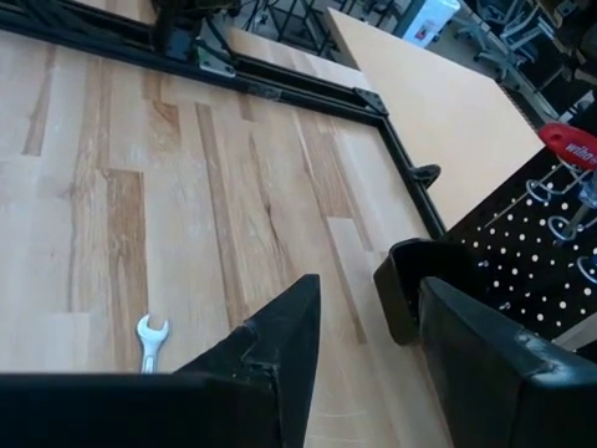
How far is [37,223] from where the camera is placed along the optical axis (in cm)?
36.0

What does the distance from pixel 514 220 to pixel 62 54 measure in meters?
0.544

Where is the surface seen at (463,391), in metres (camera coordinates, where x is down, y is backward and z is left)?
(0.032, -0.074, -0.031)

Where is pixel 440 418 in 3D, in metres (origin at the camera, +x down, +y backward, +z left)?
(0.205, -0.409, -0.150)

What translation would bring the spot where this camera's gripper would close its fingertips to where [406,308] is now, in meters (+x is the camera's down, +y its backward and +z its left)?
(0.058, -0.254, -0.079)

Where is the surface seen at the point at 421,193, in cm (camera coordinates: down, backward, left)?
(-4.9, -62.8, -19.7)

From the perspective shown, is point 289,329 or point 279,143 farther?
point 279,143

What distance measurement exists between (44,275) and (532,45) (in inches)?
188.76

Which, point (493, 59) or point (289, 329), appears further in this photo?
point (493, 59)

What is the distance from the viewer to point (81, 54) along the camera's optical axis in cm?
50.6

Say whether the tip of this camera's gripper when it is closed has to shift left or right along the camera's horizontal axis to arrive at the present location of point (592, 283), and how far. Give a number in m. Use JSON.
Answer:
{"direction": "right", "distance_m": 0.231}

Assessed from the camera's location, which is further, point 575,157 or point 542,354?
point 575,157

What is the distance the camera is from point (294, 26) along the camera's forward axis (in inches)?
102.15

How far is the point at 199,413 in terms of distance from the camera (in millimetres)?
36

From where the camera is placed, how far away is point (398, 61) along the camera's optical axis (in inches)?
41.16

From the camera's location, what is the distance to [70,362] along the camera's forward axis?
1.004 feet

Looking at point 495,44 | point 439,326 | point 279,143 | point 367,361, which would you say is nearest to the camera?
point 439,326

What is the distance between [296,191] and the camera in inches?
20.83

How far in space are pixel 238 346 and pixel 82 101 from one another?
1.578 ft

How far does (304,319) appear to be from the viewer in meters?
0.080

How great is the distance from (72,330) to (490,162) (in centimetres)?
86.3

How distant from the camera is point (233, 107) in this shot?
1.883 feet

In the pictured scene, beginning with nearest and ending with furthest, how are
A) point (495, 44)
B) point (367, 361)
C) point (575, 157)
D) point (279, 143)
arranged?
1. point (575, 157)
2. point (367, 361)
3. point (279, 143)
4. point (495, 44)

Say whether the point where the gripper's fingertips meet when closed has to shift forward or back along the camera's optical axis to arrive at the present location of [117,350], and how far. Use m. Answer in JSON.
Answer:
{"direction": "forward", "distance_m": 0.216}

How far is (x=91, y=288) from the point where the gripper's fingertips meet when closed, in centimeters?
30.6

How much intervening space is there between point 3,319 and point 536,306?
0.444 m

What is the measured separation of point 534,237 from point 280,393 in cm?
38.8
